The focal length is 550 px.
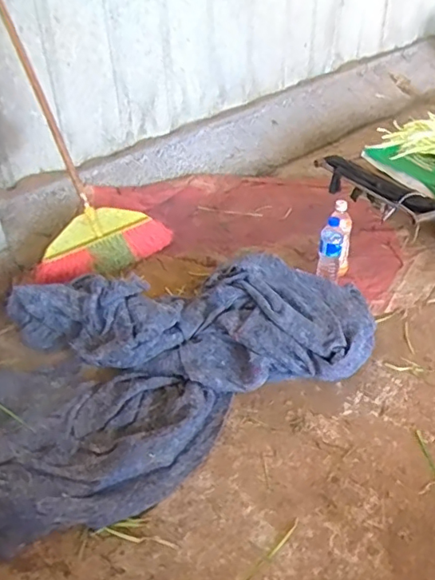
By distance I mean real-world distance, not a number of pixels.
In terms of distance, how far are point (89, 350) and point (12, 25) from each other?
94.6cm

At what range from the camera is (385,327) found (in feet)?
4.559

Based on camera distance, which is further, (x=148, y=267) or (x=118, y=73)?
(x=118, y=73)

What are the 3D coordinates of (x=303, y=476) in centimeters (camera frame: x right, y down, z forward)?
(16.6, 36.0, 102.0)

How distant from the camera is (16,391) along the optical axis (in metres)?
1.218

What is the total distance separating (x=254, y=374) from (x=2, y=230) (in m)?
0.857

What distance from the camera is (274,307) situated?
4.272ft

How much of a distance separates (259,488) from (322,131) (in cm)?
194.5

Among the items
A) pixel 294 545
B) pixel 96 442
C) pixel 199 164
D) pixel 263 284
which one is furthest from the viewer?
pixel 199 164

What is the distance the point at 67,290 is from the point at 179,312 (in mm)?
271

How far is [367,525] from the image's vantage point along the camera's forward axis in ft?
3.023

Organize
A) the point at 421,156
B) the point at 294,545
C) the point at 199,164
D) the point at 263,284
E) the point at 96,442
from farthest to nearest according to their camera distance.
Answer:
the point at 199,164, the point at 421,156, the point at 263,284, the point at 96,442, the point at 294,545

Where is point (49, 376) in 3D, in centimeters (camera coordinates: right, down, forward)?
(-37.0, 19.7, 126.0)

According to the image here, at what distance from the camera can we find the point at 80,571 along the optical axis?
34.97 inches

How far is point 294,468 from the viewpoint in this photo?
1037 millimetres

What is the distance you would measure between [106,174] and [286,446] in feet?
3.952

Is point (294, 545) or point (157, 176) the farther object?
point (157, 176)

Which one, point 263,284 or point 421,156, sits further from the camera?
point 421,156

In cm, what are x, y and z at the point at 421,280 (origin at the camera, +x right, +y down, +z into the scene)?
(60.2, -2.7, 156.2)

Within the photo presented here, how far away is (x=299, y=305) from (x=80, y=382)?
0.535 meters

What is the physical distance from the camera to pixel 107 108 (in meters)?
1.945

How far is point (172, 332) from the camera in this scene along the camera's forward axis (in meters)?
1.274

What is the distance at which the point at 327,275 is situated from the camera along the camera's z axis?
1526 mm
